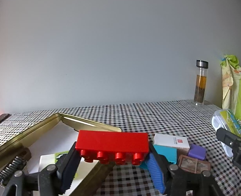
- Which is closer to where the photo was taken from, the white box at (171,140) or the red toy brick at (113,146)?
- The red toy brick
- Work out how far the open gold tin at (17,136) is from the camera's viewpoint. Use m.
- About 0.172 m
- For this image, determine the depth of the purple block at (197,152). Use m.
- About 0.180 m
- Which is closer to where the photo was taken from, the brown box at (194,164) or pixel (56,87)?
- The brown box at (194,164)
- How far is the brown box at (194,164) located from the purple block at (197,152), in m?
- About 0.035 m
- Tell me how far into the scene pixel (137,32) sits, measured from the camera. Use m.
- About 0.414 m
